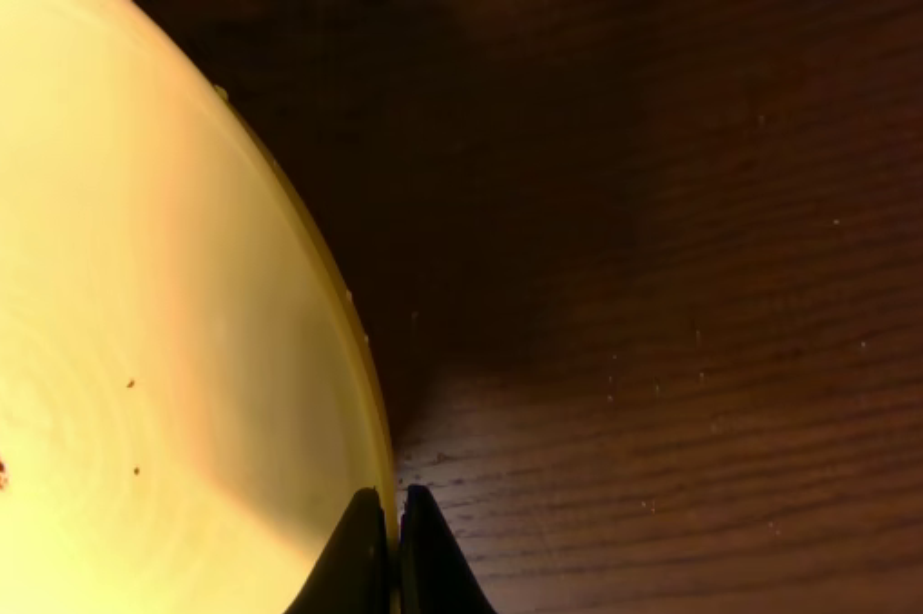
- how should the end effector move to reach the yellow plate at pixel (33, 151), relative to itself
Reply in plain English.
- The arm brings its fingertips to the yellow plate at pixel (33, 151) by translating the gripper 65 millimetres to the left, 55 millimetres up and 38 millimetres forward.
